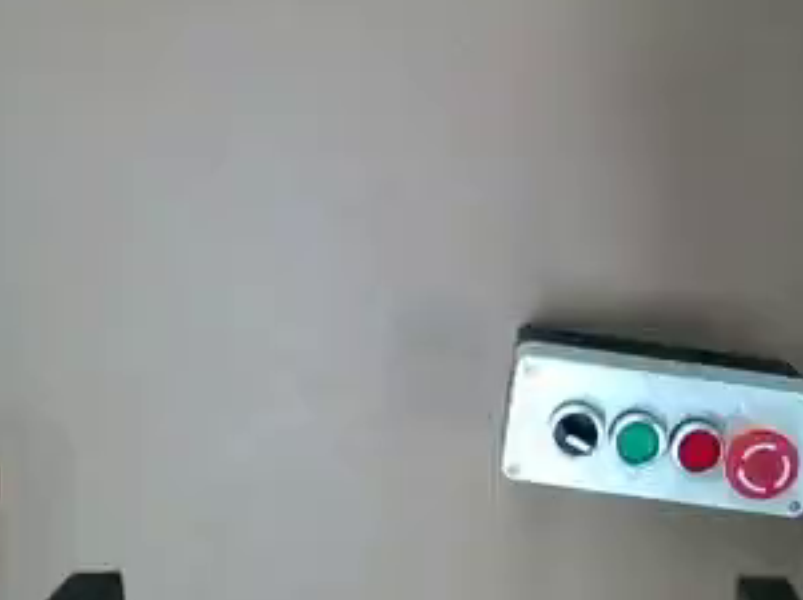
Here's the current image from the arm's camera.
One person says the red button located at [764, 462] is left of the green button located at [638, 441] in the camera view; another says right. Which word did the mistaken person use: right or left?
left
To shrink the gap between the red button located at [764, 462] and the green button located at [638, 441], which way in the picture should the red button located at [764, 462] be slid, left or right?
left
